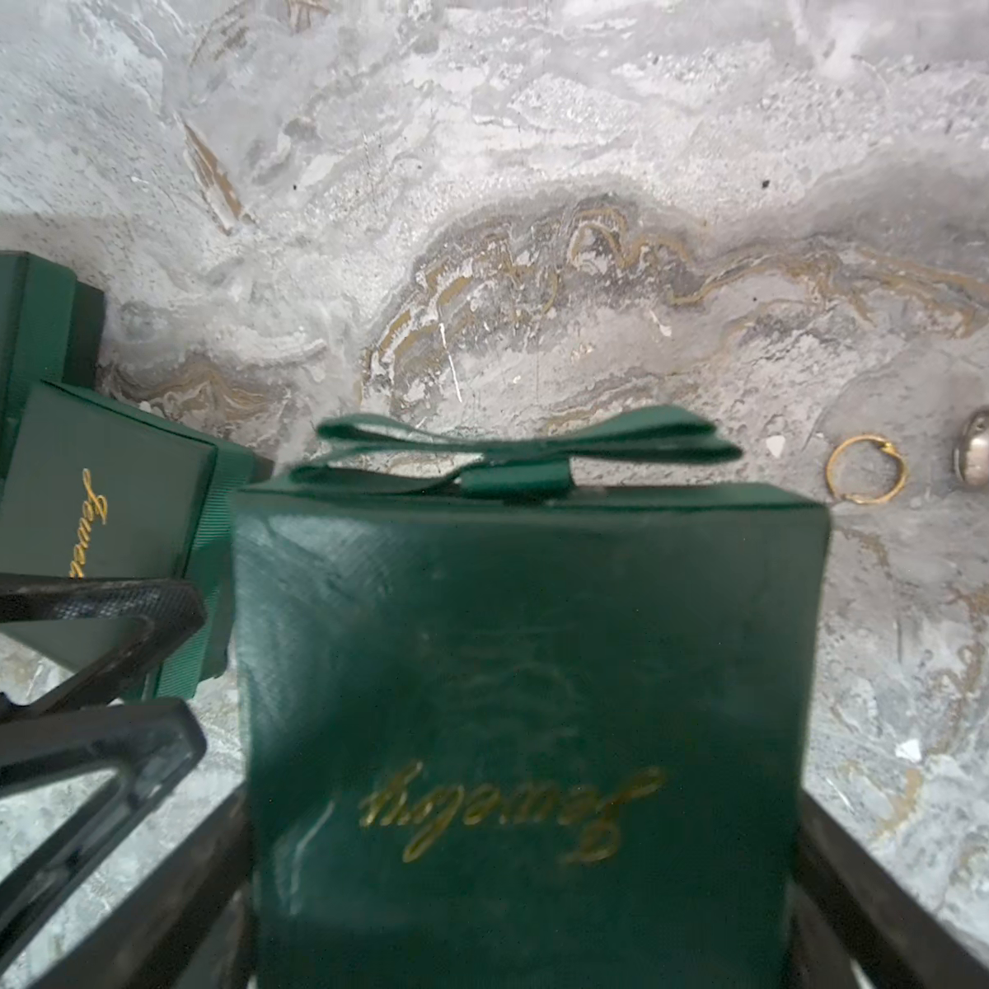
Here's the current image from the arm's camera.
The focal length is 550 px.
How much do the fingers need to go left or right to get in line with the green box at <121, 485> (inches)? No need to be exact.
5 inches left
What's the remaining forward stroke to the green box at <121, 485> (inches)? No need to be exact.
~4 inches
